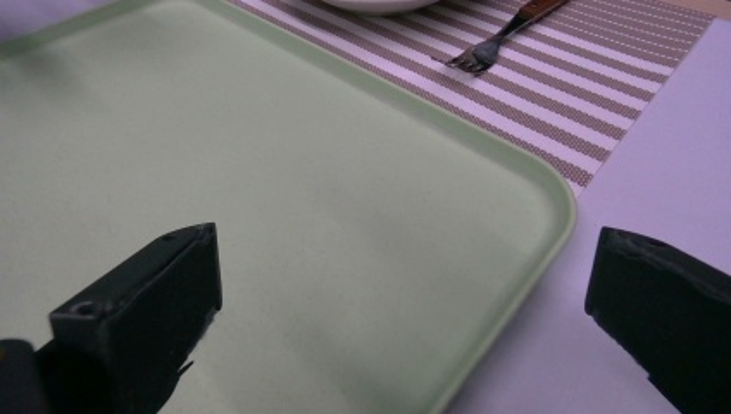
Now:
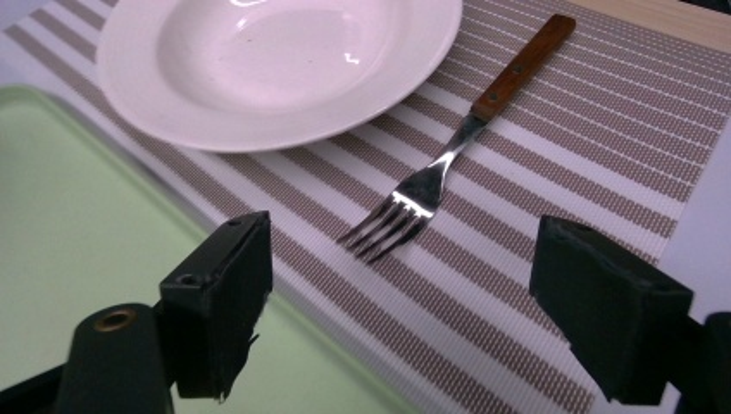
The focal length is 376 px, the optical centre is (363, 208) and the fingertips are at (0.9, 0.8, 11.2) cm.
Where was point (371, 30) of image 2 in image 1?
out of view
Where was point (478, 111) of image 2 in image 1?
[523, 12]
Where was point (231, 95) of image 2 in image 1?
out of view
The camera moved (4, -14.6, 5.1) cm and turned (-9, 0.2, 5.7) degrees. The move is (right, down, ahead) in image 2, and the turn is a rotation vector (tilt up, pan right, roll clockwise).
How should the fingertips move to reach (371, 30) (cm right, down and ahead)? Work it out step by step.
Same point in image 1: out of view, so can't triangulate
Depth by eye ≈ 23.6 cm
Right of the camera = (x - centre x) * depth / focal length = (371 - 363) * 23.6 / 376 = 0.5 cm
Down from the camera = (y - centre y) * depth / focal length = (30 - 208) * 23.6 / 376 = -11.2 cm
Offset = (right, down, depth) - fingertips = (0.5, -11.2, 23.6) - (0.9, 0.8, 11.2) = (-0.4, -12.0, 12.4) cm
Would closing now pinch that exact spot? no
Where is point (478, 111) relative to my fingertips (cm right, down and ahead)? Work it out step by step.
Same point in image 1: (523, 12)
Lens distortion: small
Corrected for the turn = (523, 12) rotated by (9, -0.2, -5.7) degrees = (513, -87)
Disparity in y = -87 - 111 = -198 px
Pixels from centre = -87 - 208 = -295 px
Depth = (focal length * move down - pixels from centre * move ahead) / disparity = (376 * (-14.6) - (-295) * 5.1) / (-198) = (-5489.6 - (-1504.5)) / (-198) = -3985.1 / (-198) = 20.1 cm
Right of the camera = (x - centre x) * depth / focal length = (478 - 363) * 20.1 / 376 = 6.1 cm
Down from the camera = (y - centre y) * depth / focal length = (111 - 208) * 20.1 / 376 = -5.2 cm
Offset = (right, down, depth) - fingertips = (6.1, -5.2, 20.1) - (0.9, 0.8, 11.2) = (5.2, -6.0, 8.9) cm
Would closing now pinch that exact spot? no
